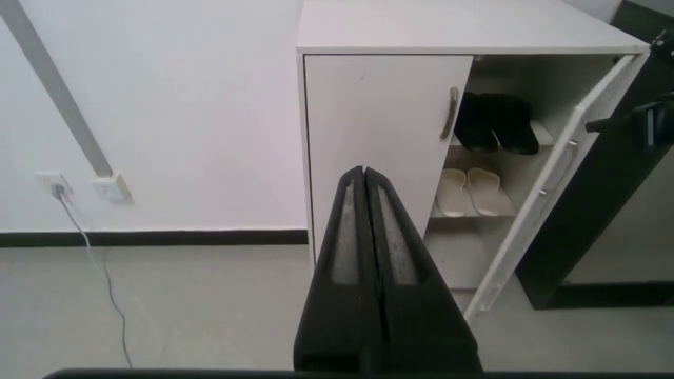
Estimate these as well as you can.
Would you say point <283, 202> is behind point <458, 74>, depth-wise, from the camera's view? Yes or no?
Yes
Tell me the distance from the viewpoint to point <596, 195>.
82.0 centimeters
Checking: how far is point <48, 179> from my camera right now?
103.7 centimeters
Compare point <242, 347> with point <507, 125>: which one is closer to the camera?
Point <507, 125>
